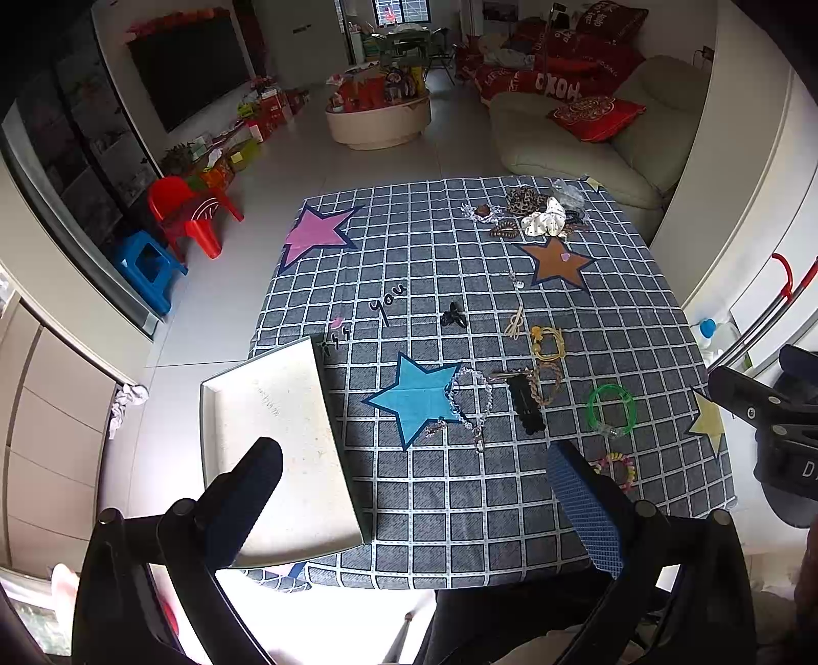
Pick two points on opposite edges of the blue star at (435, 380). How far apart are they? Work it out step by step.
Actual span ≈ 10.7 cm
Endpoints: (395, 416), (457, 362)
Span in the image = √((457 - 395)² + (416 - 362)²) = 82 px
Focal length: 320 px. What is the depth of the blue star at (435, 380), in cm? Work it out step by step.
Depth = focal length · actual span / span in the image = 320 · 10.7 / 82 = 41.8 cm
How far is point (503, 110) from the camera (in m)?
1.181
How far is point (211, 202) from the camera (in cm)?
137.3
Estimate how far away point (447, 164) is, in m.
1.703
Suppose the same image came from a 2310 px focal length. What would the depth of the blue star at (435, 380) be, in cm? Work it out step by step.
Depth = focal length · actual span / span in the image = 2310 · 10.7 / 82 = 301.4 cm
